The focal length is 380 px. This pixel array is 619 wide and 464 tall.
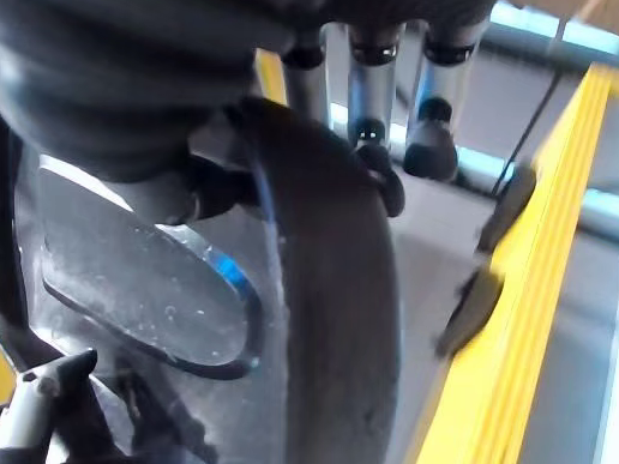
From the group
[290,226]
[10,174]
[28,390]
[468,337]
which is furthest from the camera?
[468,337]

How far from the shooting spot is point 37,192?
29.6 centimetres

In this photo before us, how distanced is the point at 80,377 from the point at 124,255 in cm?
10.7

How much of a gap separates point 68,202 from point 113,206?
1.22 inches

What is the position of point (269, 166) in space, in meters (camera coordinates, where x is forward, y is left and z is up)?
(0.093, 0.010, 0.016)

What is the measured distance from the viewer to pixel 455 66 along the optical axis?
0.125m

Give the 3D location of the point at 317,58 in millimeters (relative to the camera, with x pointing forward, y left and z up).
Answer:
(149, -3, 67)

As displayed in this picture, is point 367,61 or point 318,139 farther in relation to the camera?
point 367,61

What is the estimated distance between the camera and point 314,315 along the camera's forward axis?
0.299 feet

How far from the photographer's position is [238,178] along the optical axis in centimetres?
10.9

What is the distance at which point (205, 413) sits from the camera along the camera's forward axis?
11.64 inches

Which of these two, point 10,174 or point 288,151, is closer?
point 288,151

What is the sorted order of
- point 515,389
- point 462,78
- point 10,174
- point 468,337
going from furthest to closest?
point 468,337
point 515,389
point 10,174
point 462,78

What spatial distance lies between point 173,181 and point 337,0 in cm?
5.6

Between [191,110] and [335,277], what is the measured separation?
0.050 meters

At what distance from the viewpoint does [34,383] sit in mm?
197

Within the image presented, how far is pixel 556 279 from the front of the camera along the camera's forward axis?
1.741 ft

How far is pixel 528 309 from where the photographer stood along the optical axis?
497mm

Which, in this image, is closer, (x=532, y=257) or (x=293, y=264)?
(x=293, y=264)

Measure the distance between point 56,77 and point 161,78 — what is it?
0.62 inches

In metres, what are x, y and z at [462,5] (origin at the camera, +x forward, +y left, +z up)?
(0.095, -0.038, 0.056)

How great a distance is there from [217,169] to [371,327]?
0.060 metres

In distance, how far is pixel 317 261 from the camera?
0.096 metres
